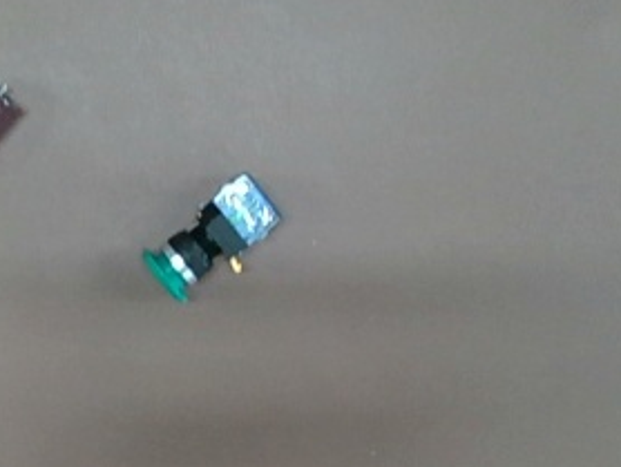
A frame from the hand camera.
Input: At which pixel can you see a green-capped button, and how far away, in centimeters?
Output: (206,242), 49.4 centimetres
Input: Compute the norm of the vector from the point at (92,275) to the point at (52,401). In centimeters, please.
Output: 8.3
Input: Distance of the point at (298,94) from the lens (centimeters)?
Output: 51.2
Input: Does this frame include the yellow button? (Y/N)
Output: N.
